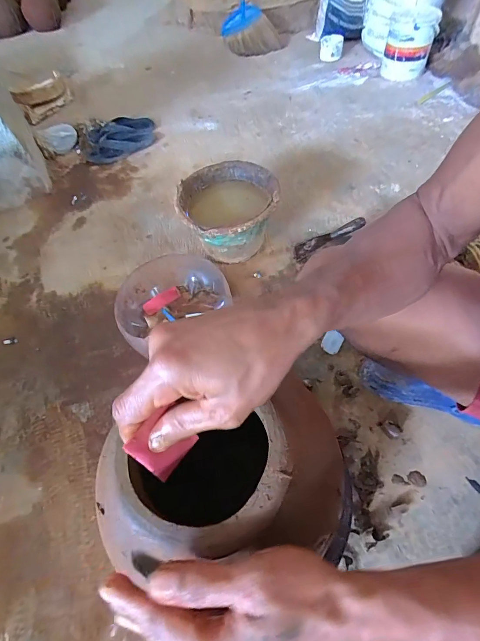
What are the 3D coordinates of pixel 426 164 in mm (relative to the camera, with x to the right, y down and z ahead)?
(569, -476, 1026)

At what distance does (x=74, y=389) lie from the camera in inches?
29.07

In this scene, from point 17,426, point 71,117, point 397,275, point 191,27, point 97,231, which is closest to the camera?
point 397,275

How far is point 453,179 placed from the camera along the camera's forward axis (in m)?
0.279

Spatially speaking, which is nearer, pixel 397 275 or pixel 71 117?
pixel 397 275

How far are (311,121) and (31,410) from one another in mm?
1251

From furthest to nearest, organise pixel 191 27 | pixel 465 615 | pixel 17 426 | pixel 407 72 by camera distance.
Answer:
pixel 191 27 → pixel 407 72 → pixel 17 426 → pixel 465 615

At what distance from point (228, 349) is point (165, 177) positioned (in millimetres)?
1070

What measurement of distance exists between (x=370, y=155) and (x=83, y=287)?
3.179 ft

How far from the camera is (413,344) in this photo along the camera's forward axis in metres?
0.405

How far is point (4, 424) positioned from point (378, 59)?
1.803 metres

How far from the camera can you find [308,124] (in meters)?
1.210

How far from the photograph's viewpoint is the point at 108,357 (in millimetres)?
773

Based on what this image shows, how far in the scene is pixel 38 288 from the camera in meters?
0.893

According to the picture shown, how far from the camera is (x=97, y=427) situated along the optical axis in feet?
2.268

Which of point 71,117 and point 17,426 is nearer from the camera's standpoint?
point 17,426

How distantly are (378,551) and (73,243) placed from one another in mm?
1048

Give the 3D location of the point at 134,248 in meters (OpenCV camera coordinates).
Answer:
(-0.310, -0.209, 0.983)

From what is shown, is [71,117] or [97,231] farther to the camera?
[71,117]

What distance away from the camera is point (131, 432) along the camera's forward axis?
0.742 feet

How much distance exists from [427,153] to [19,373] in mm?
1307

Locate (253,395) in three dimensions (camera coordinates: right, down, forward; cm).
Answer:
(0.9, 4.9, 21.9)

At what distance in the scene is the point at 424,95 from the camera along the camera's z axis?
1.239 m
